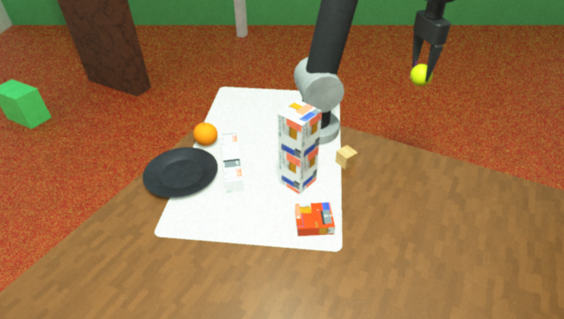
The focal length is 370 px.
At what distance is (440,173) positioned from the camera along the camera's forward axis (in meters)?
0.957

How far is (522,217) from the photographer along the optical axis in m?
0.846

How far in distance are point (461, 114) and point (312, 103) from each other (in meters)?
2.090

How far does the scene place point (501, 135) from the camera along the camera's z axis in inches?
96.78

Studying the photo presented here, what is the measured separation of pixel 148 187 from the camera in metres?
0.906

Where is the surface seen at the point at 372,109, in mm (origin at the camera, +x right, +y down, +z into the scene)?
(660, -370, 2708)

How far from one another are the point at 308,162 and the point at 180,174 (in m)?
0.339

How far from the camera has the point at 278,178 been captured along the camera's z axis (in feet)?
3.105

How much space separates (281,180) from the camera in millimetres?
925

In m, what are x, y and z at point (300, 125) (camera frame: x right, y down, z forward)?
(0.039, -0.070, 0.767)

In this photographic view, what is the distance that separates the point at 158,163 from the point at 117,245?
0.827 ft

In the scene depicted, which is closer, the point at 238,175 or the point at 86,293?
the point at 86,293

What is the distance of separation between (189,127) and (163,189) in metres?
1.700

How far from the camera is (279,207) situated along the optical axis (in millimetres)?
873

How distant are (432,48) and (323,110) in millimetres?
319

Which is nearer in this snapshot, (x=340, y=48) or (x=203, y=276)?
(x=203, y=276)

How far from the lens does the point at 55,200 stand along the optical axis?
2.048 metres

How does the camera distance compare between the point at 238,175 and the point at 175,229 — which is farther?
the point at 238,175

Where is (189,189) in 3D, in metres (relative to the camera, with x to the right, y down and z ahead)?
(-0.226, 0.073, 0.904)

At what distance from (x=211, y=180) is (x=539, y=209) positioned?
0.785 metres

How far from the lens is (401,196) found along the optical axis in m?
0.897
